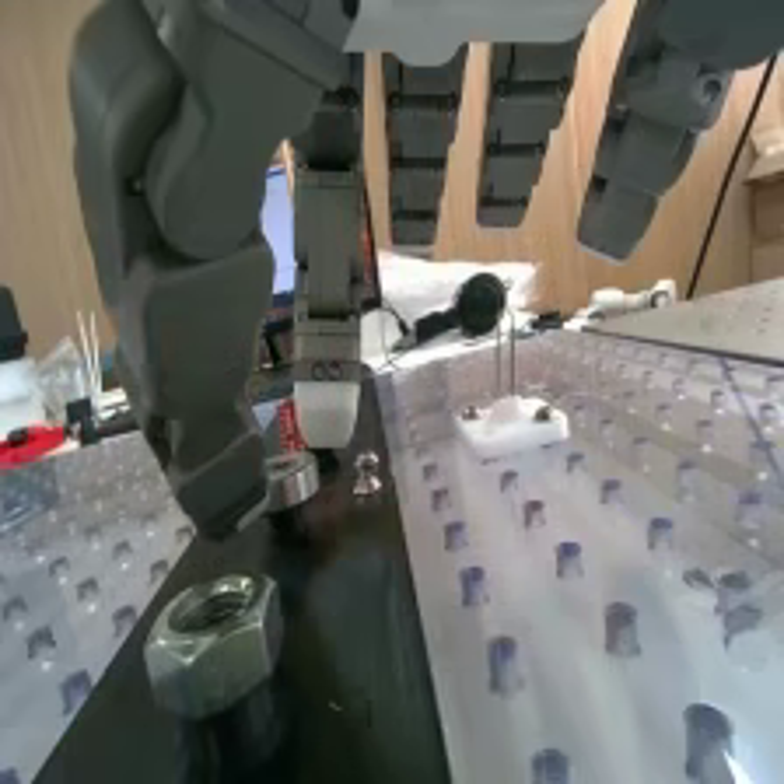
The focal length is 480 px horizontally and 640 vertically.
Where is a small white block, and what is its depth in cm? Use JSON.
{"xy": [512, 425], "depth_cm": 19.1}
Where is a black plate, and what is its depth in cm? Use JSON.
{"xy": [344, 673], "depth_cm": 8.6}
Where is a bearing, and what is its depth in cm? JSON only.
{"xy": [295, 481], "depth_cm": 13.7}
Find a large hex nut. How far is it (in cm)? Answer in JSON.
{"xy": [215, 649], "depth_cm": 6.8}
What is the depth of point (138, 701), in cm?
9.0
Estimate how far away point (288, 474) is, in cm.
13.7
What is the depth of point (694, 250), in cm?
274.6
